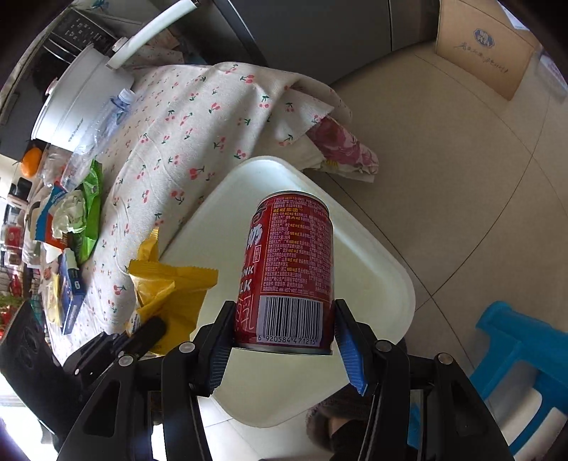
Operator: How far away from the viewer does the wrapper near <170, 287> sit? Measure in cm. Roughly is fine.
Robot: Approximately 14 cm
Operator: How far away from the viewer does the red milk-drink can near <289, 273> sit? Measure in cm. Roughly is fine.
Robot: Approximately 10 cm
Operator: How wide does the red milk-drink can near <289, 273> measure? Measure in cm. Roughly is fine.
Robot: Approximately 4 cm
